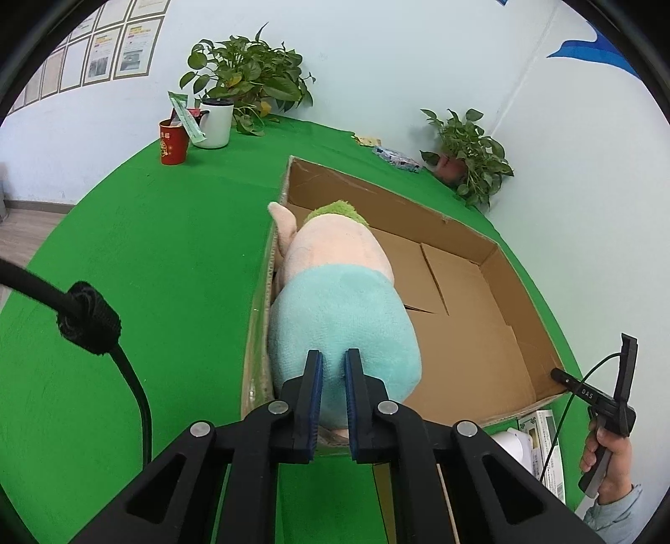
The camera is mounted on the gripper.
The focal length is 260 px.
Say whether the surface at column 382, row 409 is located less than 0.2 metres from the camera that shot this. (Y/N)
Y

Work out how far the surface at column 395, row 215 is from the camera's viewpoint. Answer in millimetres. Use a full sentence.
The surface at column 395, row 215 appears at a camera distance of 422 millimetres.

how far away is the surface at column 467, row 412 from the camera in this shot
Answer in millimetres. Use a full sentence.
The surface at column 467, row 412 lies at roughly 264 millimetres from the camera.

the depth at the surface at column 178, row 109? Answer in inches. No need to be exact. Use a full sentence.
In camera coordinates, the surface at column 178, row 109 has a depth of 12 inches.

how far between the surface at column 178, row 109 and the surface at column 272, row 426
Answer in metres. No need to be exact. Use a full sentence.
The distance from the surface at column 178, row 109 to the surface at column 272, row 426 is 0.49 metres.

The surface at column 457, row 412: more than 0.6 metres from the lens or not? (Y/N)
N

